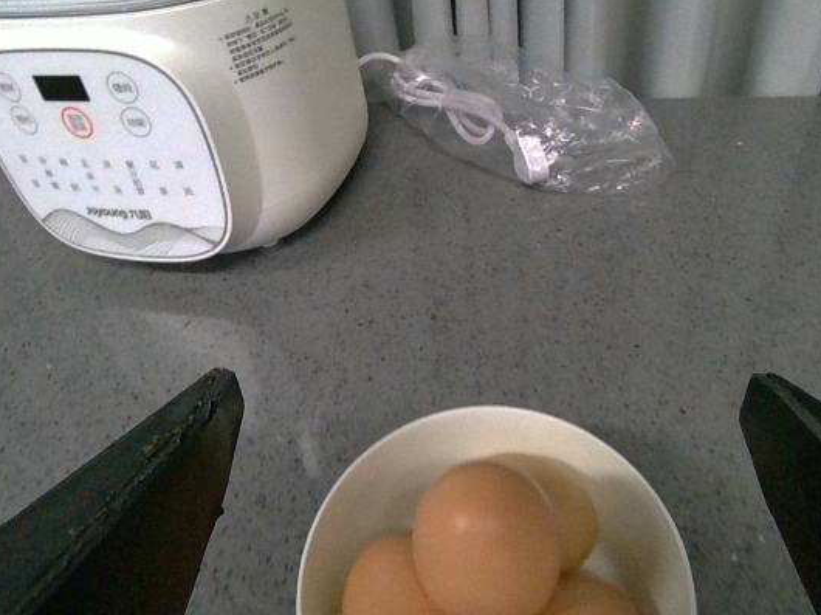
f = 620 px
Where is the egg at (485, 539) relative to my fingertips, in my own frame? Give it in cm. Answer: right by 1 cm; down by 8 cm; forward by 3 cm
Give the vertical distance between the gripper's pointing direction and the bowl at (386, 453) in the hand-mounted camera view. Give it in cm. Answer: down by 11 cm
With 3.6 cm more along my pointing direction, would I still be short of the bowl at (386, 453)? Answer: yes
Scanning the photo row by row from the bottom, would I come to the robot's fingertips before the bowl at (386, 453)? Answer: no
